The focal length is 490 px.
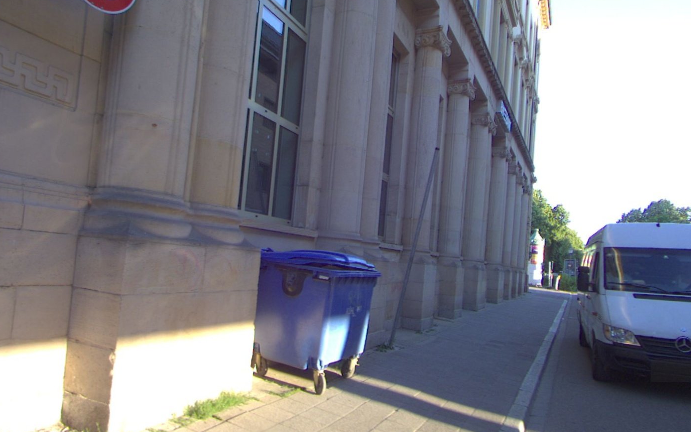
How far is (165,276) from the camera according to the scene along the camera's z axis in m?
3.46

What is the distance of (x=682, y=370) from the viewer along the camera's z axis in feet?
21.4

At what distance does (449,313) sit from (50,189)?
35.0 ft

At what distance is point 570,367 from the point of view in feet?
29.1

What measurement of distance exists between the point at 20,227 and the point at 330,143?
176 inches

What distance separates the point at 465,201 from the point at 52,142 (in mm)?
13724

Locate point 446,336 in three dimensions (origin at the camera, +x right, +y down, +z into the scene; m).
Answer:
(2.02, 2.35, 9.97)

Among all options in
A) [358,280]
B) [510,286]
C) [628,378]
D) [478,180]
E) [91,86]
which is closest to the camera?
[91,86]

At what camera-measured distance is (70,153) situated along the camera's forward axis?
338 cm

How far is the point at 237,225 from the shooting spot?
168 inches

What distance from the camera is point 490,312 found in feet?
53.4

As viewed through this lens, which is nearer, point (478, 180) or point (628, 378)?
point (628, 378)

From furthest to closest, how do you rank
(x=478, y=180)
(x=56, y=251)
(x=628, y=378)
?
(x=478, y=180), (x=628, y=378), (x=56, y=251)

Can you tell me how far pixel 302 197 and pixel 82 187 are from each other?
3483 mm

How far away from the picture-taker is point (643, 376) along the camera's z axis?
686cm

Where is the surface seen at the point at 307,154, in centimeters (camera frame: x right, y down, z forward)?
(-52, -80, 670)

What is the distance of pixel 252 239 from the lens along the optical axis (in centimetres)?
535

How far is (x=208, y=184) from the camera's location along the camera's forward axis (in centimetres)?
411

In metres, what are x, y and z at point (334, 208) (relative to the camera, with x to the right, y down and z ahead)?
(-0.15, -0.10, 6.74)

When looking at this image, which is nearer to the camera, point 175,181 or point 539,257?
point 175,181

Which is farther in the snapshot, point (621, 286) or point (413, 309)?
point (413, 309)

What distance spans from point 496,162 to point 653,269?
35.4 feet

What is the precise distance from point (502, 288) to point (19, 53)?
19.2m
